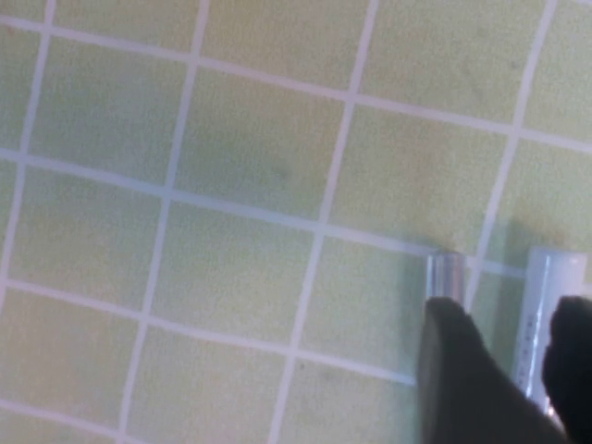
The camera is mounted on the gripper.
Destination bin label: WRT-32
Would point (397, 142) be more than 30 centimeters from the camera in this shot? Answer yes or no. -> No
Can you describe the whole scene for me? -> The camera looks at a mottled beige-green surface crossed by pale lines that form a grid. Toward the lower right are two slim cylindrical objects, one greyish and one whiter, with blurry dark shapes in front of them. The rest of the surface is empty.
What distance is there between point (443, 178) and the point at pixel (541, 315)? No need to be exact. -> ~5 centimeters
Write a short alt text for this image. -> Two slim cylindrical objects on a beige-green surface with a grid of pale lines, partly hidden by dark gripper fingers.
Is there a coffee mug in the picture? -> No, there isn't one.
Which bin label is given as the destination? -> The destination bin label is WRT-32.
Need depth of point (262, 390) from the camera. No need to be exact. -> ~18 centimeters
